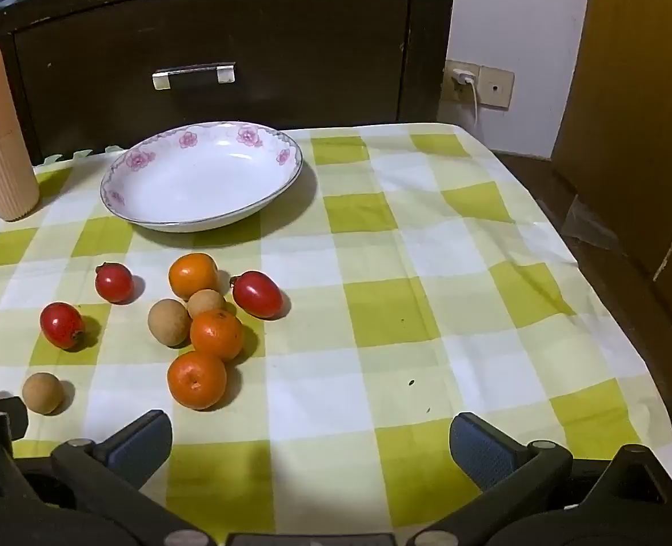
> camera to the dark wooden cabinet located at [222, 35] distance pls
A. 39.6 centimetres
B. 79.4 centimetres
A
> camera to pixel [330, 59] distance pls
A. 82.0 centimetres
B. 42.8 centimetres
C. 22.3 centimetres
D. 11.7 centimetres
B
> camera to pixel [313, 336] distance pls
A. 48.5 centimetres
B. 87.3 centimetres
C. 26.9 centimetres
C
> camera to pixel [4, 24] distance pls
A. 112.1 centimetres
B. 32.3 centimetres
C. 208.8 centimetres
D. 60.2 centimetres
B
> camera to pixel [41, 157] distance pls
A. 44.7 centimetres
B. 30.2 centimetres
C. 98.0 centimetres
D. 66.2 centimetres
A
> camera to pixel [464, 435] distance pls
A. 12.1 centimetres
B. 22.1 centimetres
A
